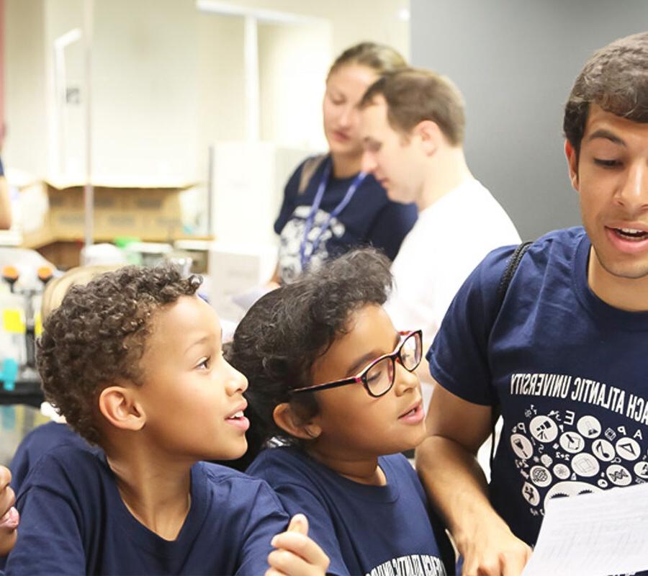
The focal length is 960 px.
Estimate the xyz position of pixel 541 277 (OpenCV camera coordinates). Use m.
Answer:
(0.30, -0.01, 1.31)

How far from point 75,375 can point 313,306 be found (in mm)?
340

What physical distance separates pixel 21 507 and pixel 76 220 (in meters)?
3.09

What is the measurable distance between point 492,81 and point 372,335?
96 cm

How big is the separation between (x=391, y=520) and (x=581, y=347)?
0.35 m

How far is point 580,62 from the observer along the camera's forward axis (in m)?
1.86

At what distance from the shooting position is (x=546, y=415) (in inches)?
49.3

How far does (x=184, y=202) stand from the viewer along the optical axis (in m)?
6.99

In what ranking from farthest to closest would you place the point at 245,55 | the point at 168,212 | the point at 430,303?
the point at 245,55 > the point at 168,212 > the point at 430,303

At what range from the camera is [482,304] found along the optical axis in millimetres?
1339

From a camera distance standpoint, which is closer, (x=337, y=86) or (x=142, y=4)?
(x=337, y=86)

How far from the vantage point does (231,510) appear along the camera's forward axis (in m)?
1.19

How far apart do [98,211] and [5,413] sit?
190 cm

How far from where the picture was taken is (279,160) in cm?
517

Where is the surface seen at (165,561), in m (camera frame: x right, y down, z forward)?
(-0.19, 0.32, 1.12)

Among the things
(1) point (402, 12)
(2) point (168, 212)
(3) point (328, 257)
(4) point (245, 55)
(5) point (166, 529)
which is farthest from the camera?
(4) point (245, 55)

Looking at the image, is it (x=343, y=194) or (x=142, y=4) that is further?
(x=142, y=4)

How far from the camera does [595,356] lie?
4.01 feet

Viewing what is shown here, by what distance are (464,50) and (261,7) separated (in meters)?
5.17

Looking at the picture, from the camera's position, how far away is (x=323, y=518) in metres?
1.23

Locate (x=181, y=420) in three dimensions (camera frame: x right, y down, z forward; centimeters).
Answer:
(-17, 16, 116)

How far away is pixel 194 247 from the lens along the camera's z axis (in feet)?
15.4

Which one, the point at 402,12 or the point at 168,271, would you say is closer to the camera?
the point at 168,271
